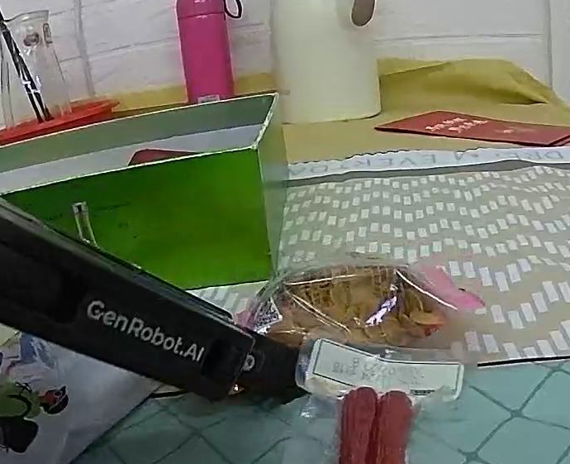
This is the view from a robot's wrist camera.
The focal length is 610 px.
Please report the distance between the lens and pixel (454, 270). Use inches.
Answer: Around 11.4 in.
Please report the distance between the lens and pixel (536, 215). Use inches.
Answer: Around 13.8 in.
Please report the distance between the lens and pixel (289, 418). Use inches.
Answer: Around 7.9 in.
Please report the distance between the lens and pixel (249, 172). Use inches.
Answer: Around 11.5 in.
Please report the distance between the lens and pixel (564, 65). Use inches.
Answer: Around 31.0 in.
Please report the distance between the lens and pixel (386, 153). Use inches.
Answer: Around 20.6 in.
